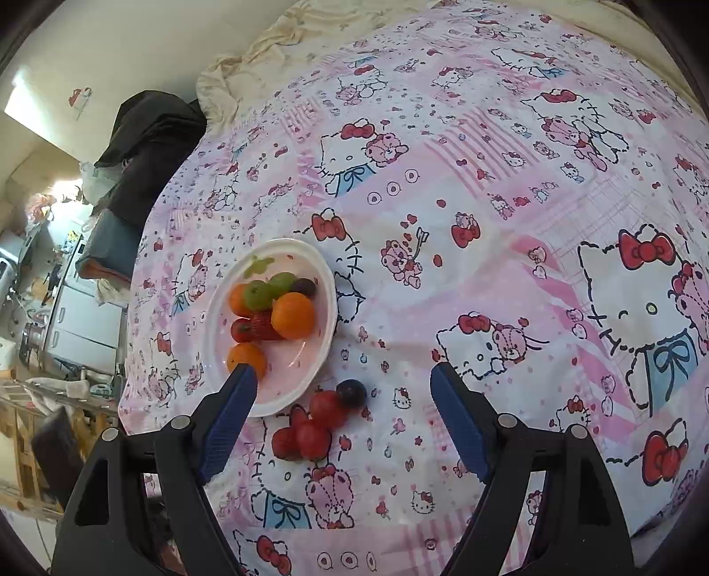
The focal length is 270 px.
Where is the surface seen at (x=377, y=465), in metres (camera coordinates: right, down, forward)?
(0.026, 0.131, 0.178)

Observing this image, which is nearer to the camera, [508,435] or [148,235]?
[508,435]

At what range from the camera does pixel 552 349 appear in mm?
135

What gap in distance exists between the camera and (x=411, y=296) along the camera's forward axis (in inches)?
8.68

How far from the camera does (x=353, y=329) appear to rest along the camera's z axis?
232 millimetres

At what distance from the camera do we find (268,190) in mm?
387

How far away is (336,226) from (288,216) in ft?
0.275

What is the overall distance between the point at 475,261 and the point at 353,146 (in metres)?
0.219

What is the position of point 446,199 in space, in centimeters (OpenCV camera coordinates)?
(9.1, -8.4, 21.8)

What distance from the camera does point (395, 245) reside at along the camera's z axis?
9.45 inches

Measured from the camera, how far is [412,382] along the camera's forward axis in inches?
7.39

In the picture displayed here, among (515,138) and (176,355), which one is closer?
(515,138)

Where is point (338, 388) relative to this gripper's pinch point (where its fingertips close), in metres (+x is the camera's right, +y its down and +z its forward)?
(-0.005, 0.039, 0.081)

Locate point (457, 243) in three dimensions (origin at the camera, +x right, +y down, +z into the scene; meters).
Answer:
(0.093, -0.041, 0.207)

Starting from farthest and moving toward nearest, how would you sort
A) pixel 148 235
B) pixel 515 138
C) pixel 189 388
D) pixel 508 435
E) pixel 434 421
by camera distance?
pixel 148 235, pixel 189 388, pixel 515 138, pixel 434 421, pixel 508 435

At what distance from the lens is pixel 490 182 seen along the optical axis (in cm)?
19.5

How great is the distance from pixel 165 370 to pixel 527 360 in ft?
1.509

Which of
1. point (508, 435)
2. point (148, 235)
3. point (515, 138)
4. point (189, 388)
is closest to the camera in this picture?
point (508, 435)

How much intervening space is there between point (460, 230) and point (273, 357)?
225 mm

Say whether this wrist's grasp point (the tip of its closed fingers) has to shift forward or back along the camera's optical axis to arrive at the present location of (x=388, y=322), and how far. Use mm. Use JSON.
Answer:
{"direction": "forward", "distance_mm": 87}

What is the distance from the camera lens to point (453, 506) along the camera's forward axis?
0.425 feet

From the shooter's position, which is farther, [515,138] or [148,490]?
[148,490]

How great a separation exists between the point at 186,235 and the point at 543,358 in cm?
57.6

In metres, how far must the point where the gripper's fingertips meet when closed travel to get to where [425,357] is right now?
0.082

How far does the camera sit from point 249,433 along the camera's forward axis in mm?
257

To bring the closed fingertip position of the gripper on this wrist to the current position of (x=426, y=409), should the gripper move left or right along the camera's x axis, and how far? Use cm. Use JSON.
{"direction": "right", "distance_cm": 5.7}

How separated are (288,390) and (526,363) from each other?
20.6 centimetres
